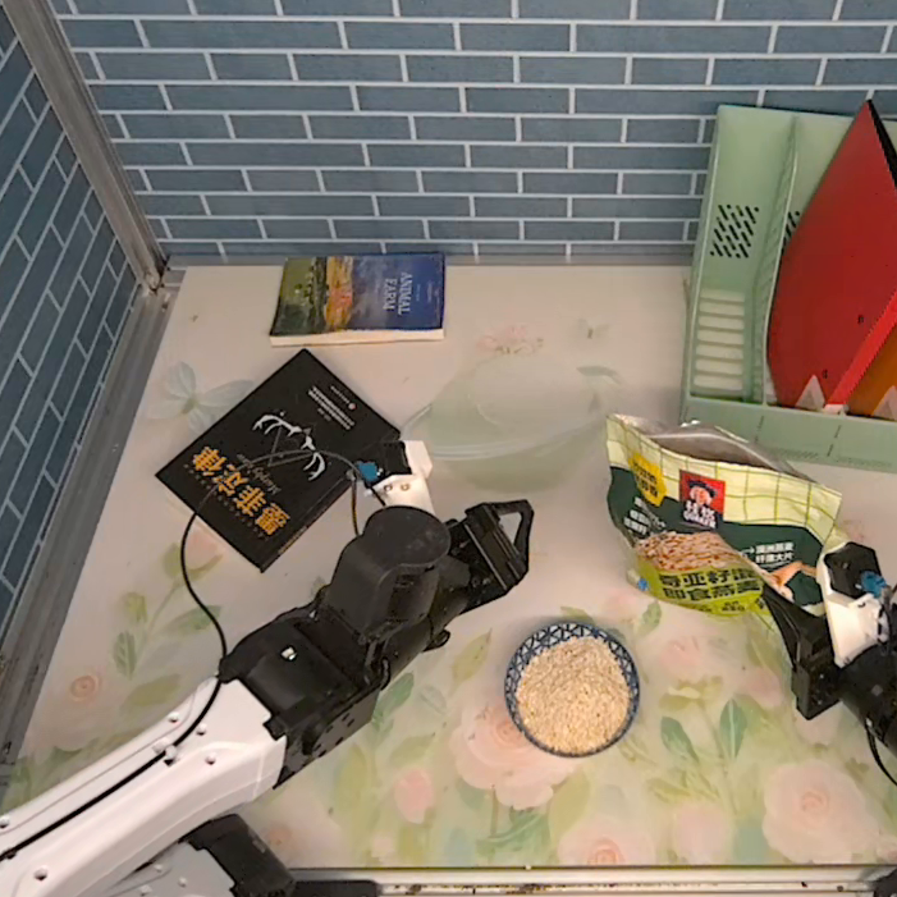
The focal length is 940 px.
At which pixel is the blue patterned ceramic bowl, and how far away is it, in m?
(572, 690), 0.810 m
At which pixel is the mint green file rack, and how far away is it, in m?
(762, 160), 1.041 m
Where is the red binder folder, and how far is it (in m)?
(865, 230), 0.829 m
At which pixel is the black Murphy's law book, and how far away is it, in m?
(264, 472), 0.987 m
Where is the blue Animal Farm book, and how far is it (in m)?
(320, 297), 1.186 m
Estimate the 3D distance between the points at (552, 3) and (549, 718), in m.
0.701
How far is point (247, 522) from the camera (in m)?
0.967
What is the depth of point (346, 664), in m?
0.611
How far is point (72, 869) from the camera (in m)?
0.457
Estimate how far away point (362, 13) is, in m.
0.997
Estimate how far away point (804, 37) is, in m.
1.017
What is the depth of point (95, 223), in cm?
114.7
